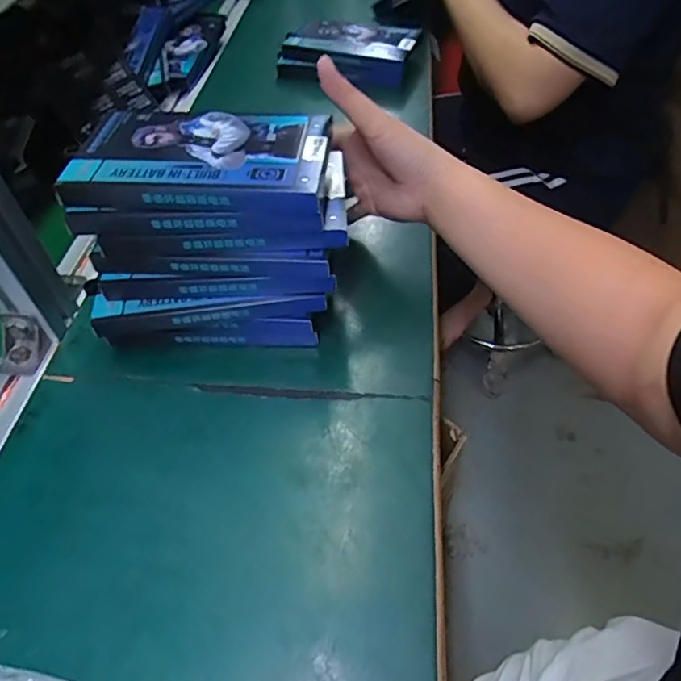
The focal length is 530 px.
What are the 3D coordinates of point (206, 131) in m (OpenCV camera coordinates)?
(-0.092, -0.144, 0.366)

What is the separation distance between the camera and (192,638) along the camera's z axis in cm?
29.0

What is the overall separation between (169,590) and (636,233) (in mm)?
999

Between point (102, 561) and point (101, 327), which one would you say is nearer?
point (102, 561)

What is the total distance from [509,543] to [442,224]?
847mm

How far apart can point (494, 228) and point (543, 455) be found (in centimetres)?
92.4

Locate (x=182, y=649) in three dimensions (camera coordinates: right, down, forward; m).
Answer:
(-0.085, 0.166, 0.287)

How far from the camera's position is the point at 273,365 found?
0.43 m

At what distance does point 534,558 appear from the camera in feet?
3.34

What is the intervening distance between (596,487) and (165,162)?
1090 mm

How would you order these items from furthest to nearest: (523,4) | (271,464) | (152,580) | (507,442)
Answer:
(507,442) → (523,4) → (271,464) → (152,580)

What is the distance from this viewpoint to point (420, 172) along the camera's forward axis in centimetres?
38.5

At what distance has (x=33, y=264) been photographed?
1.289ft

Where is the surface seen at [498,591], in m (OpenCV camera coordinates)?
(0.277, 0.442, 0.935)

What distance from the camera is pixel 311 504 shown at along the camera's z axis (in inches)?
13.22

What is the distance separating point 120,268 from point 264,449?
0.524ft

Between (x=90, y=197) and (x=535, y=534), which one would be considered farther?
(x=535, y=534)

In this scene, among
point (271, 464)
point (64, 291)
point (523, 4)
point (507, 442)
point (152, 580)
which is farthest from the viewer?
point (507, 442)

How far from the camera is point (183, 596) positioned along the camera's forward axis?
30.4 centimetres

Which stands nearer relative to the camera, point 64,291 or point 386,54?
point 64,291

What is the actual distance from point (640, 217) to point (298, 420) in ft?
2.87

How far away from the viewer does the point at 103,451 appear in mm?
367

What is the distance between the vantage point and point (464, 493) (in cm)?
111.9
